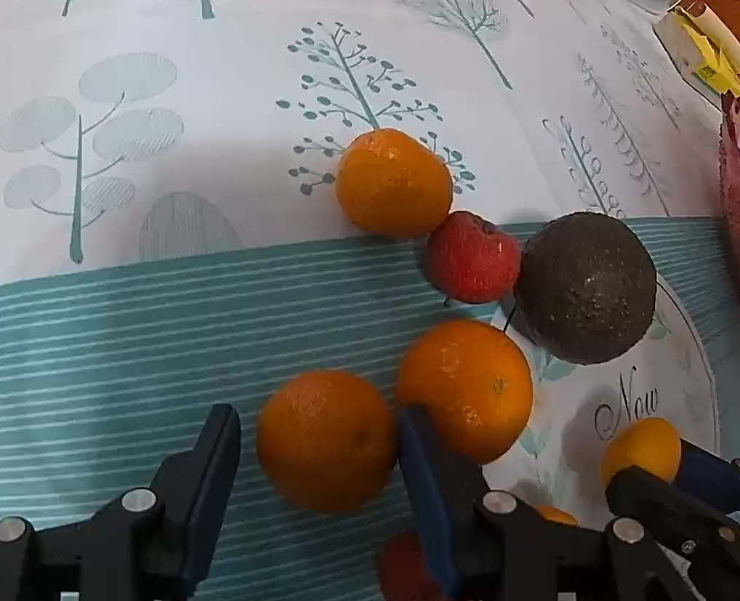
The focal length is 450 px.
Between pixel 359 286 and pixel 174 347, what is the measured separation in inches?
2.67

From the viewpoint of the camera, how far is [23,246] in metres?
0.122

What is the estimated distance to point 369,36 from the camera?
21.1 centimetres

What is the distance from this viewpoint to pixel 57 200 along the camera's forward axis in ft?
0.429

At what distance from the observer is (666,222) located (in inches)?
10.03

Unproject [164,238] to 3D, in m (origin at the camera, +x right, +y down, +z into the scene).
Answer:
(-0.070, -0.022, 0.141)

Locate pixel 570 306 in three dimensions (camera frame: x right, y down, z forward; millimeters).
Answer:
(66, 2, 137)

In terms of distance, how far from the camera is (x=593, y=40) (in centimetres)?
32.0

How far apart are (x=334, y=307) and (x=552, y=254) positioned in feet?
0.254

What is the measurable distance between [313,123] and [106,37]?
115mm

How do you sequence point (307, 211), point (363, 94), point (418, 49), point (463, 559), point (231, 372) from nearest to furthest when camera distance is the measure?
point (463, 559), point (231, 372), point (307, 211), point (363, 94), point (418, 49)

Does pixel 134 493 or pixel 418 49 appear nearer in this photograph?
pixel 134 493

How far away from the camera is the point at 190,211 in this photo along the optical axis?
148mm

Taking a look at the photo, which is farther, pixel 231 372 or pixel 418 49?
pixel 418 49

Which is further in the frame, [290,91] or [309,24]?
[309,24]

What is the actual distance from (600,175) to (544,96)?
0.060m

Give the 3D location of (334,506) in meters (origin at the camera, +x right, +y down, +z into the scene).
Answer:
(-0.008, 0.055, 0.110)

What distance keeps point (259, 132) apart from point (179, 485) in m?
0.138

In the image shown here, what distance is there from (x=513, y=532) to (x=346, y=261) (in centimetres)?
11.2

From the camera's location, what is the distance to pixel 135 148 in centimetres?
14.8

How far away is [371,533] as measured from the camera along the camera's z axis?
0.134 m

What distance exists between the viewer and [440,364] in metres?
0.128

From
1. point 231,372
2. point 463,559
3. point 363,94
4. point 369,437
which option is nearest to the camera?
point 463,559
